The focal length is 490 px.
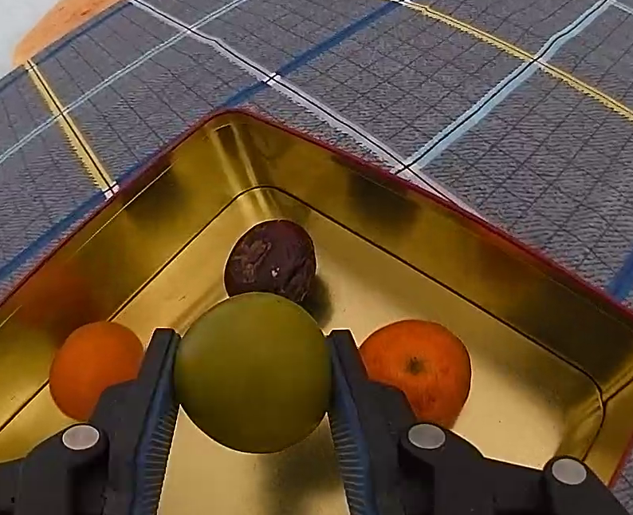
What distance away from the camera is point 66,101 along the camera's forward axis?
0.991 ft

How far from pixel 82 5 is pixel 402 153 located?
875 mm

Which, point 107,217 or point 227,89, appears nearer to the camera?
point 107,217

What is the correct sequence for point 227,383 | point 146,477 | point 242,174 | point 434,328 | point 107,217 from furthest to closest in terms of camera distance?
point 242,174, point 107,217, point 434,328, point 227,383, point 146,477

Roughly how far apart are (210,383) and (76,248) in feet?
0.302

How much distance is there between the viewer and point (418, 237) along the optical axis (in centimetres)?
16.2

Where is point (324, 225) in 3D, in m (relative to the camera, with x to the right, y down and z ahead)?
(0.003, -0.013, 0.200)

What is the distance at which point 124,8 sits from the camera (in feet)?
1.206

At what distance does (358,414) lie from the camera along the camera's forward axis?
0.092m

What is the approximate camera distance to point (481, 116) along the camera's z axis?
8.78 inches

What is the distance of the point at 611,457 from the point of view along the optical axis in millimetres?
101

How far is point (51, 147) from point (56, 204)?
5.3cm

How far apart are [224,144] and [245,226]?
0.039 meters

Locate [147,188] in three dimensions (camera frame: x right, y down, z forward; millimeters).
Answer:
(-63, -25, 174)

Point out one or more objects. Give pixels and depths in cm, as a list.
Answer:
- green fruit (252, 372): 10.2 cm
- dark purple fruit (272, 259): 16.6 cm

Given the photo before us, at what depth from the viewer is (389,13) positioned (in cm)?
28.5

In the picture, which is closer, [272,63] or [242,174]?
[242,174]

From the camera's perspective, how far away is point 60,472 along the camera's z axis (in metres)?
0.066
